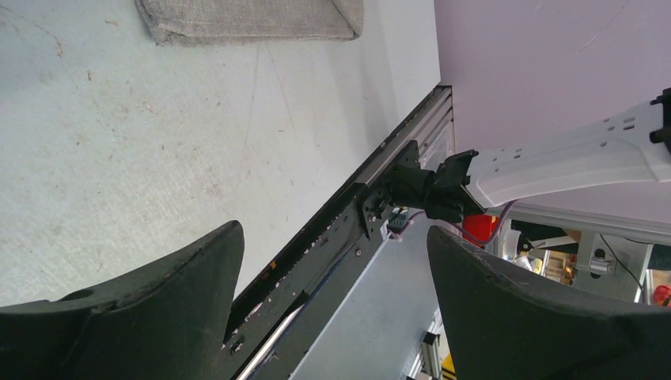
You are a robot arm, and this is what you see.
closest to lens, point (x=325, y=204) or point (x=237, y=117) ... Point (x=237, y=117).
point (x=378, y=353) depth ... 61.6 cm.
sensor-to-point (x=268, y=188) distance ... 34.6 cm.
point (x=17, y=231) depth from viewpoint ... 19.2 cm.
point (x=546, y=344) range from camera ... 6.4 cm.
